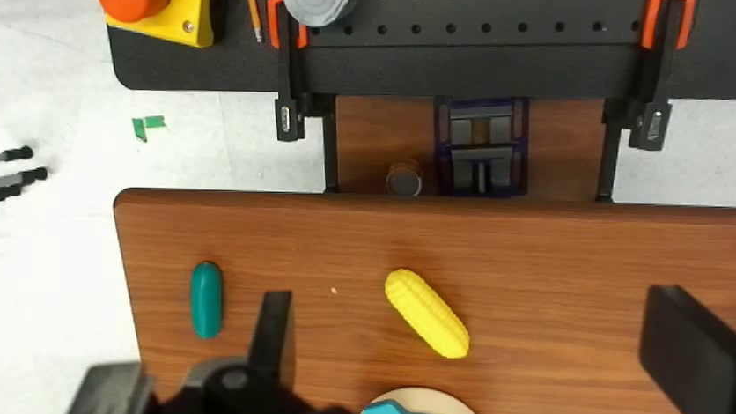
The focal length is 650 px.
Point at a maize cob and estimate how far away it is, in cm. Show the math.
Position in the image: (429, 314)
Edge pixels: (389, 272), (466, 356)
Size in the image = sqrt((466 - 389)^2 + (356 - 272)^2) = 114 px
Actual size ≈ 9.1 cm
Depth = focal length * actual size / size in the image = 650 * 9.1 / 114 = 51.9 cm
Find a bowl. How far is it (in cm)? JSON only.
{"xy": [439, 402], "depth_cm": 55.3}
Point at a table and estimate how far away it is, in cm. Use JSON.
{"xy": [549, 247], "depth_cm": 49.8}
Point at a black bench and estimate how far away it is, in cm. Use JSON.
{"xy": [461, 69], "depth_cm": 50.0}
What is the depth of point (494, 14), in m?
0.474
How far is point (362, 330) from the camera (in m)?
0.561
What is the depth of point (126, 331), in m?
1.684
